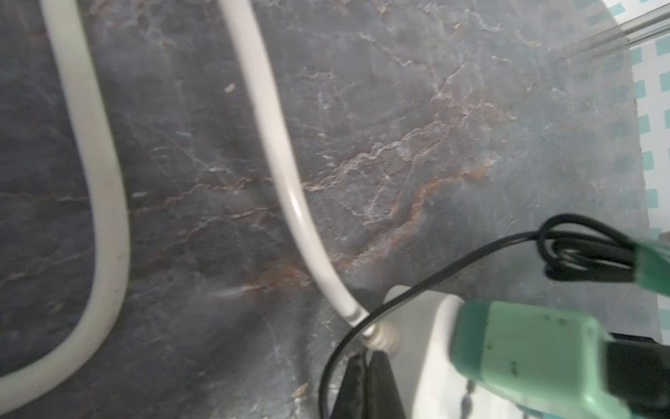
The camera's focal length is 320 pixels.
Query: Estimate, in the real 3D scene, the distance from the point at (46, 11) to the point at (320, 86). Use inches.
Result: 3.2
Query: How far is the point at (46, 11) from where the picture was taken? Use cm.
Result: 8.4
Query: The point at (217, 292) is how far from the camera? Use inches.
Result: 4.1
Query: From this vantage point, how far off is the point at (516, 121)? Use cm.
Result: 22.5
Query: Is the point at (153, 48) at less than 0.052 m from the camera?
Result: nope
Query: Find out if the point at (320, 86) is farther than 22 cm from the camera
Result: nope
